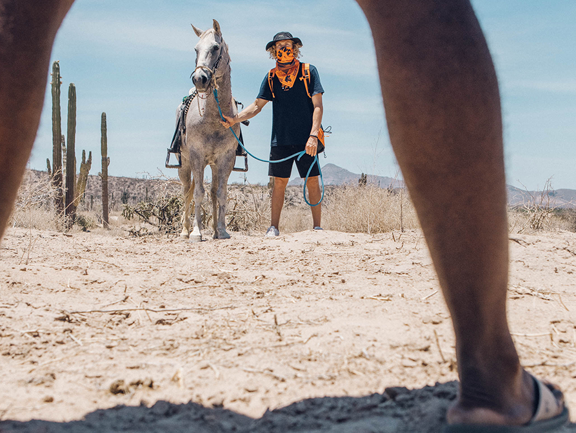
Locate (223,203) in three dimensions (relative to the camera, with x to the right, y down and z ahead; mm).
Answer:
(-857, -166, 6601)

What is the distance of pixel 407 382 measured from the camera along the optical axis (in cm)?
136

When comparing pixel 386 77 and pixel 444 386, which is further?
pixel 444 386

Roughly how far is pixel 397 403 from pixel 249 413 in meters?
0.35

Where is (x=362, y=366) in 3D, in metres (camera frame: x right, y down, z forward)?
(0.21, 0.43, 1.46)

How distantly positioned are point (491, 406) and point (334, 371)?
526mm

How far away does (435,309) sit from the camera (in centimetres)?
208

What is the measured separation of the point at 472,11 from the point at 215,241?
5.23m

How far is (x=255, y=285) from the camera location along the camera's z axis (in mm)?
2697

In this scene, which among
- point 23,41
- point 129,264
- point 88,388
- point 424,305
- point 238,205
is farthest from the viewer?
point 238,205

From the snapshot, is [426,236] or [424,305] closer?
[426,236]

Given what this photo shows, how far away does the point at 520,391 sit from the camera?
0.98 metres

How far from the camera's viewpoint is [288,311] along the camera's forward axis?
2048 millimetres

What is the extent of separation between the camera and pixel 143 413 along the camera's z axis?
1.14m

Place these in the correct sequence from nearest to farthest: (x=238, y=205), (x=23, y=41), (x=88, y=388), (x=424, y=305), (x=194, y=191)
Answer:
(x=23, y=41)
(x=88, y=388)
(x=424, y=305)
(x=194, y=191)
(x=238, y=205)

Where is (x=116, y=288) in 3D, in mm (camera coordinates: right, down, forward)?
(-883, 371, 2518)

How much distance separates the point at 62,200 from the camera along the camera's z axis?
12426mm

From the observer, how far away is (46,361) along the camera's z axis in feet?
4.82

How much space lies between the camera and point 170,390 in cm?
129

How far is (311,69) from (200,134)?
63.9 inches

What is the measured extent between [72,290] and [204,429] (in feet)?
5.38

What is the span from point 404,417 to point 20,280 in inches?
85.8

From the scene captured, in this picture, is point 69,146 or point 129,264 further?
point 69,146
